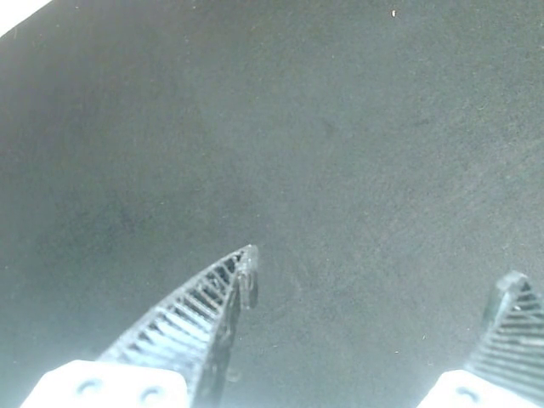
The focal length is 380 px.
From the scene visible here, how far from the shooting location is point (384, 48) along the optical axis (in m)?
0.269

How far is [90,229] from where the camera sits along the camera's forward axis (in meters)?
0.301

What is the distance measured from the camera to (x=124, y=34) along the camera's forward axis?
306mm

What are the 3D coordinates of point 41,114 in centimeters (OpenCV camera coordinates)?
(-19.7, -7.4, 31.5)

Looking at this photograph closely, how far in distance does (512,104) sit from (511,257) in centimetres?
9.9

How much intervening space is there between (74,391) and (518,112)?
0.280m

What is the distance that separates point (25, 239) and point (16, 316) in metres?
0.063

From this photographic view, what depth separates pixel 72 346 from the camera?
298mm

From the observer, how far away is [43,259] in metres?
0.307

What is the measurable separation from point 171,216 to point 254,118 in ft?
0.317

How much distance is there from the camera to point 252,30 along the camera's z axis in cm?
28.7

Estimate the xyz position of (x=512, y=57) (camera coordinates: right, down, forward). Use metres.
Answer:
(0.153, -0.097, 0.253)

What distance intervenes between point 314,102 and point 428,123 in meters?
0.080

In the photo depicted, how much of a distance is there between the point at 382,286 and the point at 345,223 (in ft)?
0.162

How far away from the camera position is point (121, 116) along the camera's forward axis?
0.991ft

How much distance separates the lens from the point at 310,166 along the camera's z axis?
27.4cm

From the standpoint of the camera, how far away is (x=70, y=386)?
0.239ft

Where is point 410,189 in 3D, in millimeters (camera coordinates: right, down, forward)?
(88, -10, 261)
